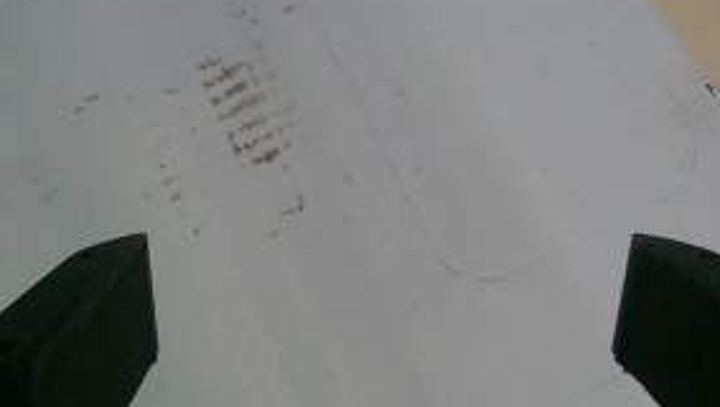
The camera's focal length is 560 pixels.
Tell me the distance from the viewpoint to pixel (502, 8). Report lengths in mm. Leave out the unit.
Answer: 353
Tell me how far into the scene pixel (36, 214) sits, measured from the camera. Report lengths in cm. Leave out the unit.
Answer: 28.8
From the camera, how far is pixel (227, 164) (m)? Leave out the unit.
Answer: 0.306
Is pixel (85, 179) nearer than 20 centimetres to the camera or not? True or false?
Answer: false
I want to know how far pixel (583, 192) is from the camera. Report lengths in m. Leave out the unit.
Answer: 0.327
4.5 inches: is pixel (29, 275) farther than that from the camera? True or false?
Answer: true
